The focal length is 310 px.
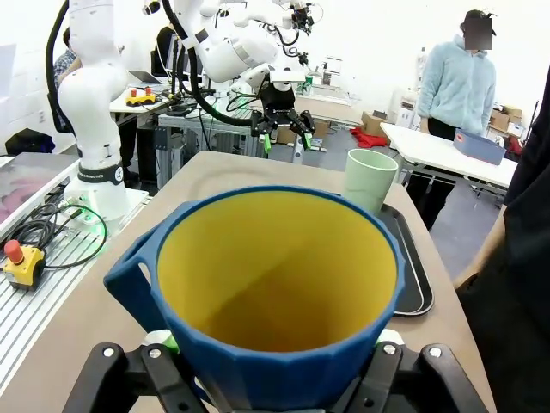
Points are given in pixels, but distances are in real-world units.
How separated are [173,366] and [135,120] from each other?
2.338m

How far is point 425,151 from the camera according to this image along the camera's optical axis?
4.086ft

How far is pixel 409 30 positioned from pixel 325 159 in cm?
278.2

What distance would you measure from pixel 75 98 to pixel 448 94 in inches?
72.94

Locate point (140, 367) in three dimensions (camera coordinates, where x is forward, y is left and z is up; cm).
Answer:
(8.5, 4.4, -5.0)

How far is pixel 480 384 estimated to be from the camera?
31.0cm

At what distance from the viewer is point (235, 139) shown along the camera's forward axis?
6.479ft

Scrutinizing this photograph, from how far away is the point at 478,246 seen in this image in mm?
2199

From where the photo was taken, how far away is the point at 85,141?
0.616 metres

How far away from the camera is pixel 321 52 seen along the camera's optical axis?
13.269ft

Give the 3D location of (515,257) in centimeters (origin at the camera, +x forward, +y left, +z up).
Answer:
(36.3, -35.7, -6.6)

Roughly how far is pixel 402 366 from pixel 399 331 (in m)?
0.350

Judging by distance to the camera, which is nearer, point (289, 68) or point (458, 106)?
point (289, 68)

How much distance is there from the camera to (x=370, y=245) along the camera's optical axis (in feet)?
0.345

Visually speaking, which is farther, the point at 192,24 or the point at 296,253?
the point at 192,24

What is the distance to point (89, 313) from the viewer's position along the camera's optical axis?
347mm

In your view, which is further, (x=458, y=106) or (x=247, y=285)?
(x=458, y=106)
